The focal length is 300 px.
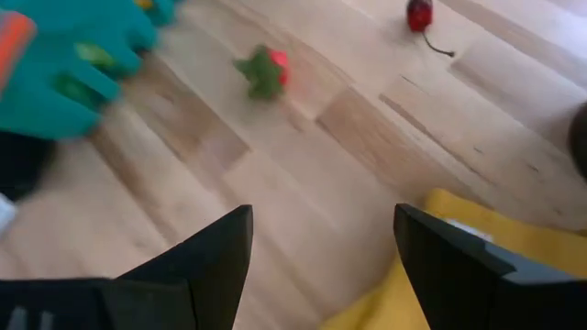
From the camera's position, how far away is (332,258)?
0.623ft

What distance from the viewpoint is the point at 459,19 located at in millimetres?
219

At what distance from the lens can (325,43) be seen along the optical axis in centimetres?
23.1

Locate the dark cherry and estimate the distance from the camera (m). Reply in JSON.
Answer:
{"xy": [419, 15], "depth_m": 0.208}

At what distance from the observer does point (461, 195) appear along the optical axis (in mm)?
188

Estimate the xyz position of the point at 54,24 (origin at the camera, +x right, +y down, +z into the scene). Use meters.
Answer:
(-0.134, -0.077, 0.161)

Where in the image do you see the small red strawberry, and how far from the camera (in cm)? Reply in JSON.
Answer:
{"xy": [264, 70], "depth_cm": 20.0}

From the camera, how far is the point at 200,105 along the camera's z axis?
0.764 ft

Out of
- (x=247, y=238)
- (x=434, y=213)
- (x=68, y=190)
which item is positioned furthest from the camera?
(x=68, y=190)

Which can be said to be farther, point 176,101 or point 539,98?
point 176,101

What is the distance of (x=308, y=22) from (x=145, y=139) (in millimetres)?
159

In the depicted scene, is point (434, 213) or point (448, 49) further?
point (448, 49)

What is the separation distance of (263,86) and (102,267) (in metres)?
0.173

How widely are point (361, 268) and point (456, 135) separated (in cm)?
10.8

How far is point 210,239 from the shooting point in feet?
0.252

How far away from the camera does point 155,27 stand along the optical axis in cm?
25.4

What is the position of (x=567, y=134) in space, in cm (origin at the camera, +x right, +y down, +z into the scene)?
(17.1, -2.0, 18.8)

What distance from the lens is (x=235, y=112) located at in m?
0.227

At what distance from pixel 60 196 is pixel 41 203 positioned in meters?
0.017
